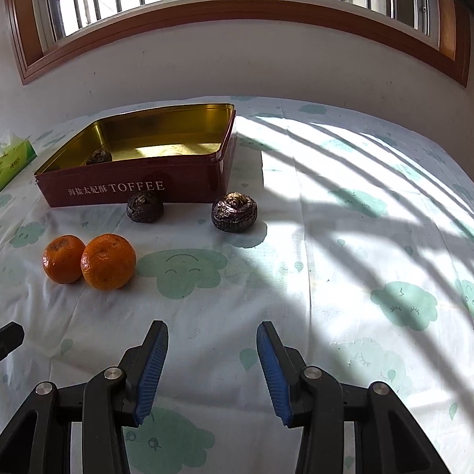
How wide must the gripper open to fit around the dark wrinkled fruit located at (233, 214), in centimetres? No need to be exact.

4cm

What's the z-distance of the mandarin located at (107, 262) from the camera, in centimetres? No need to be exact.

15cm

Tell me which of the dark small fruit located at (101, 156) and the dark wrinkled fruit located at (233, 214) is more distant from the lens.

The dark small fruit

